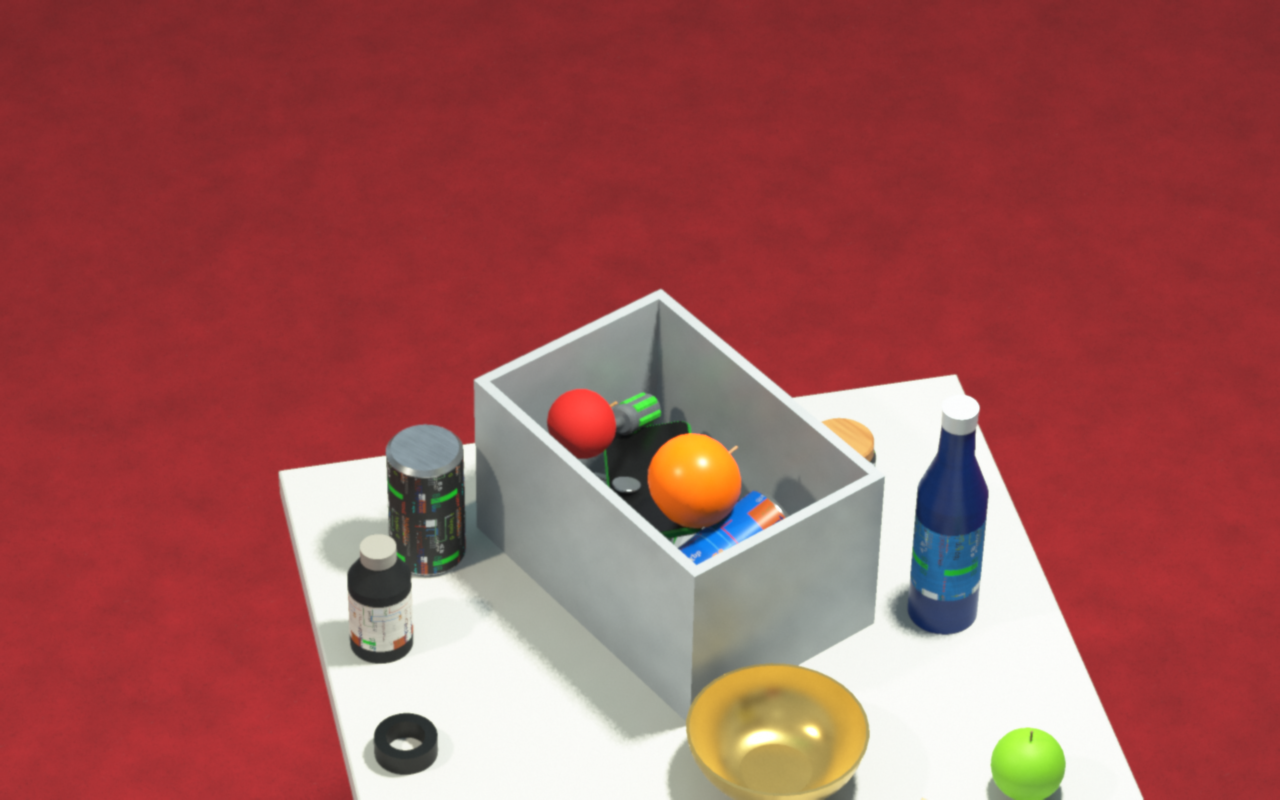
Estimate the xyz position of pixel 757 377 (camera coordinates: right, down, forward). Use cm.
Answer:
(9.9, -1.9, 338.5)

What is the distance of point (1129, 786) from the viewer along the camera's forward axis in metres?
3.268

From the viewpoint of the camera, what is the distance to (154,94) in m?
4.972

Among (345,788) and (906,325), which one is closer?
(345,788)

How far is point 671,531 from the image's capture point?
3342 mm

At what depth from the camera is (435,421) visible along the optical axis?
4.519 m

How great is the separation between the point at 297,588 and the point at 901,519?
3.312 ft

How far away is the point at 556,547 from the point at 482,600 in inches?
3.52

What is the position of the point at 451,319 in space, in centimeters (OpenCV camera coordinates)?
(-21.9, -9.4, 465.4)

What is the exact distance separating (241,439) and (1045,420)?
907 millimetres

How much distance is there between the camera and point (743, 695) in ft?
10.818

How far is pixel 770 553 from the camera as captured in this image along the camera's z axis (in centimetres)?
325.1

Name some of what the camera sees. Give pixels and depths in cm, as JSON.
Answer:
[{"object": "screwdriver", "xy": [636, 413], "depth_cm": 345.3}, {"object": "bowl", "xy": [777, 733], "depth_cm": 330.0}]

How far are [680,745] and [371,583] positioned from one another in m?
0.288

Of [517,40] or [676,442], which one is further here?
[517,40]

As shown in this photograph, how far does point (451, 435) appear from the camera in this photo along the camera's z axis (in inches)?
133.73

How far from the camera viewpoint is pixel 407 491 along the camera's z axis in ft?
11.081

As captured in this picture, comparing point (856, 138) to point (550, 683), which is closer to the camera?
point (550, 683)
